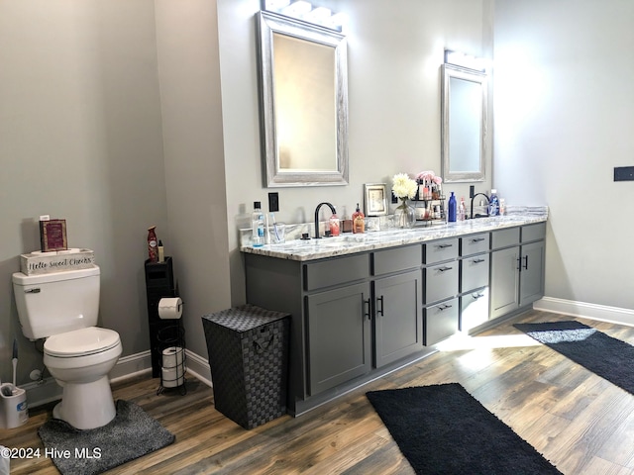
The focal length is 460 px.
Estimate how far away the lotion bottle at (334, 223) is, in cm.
298.0
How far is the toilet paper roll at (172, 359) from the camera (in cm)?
268.0
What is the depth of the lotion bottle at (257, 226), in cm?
263.1
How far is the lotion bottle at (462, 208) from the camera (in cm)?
397.4
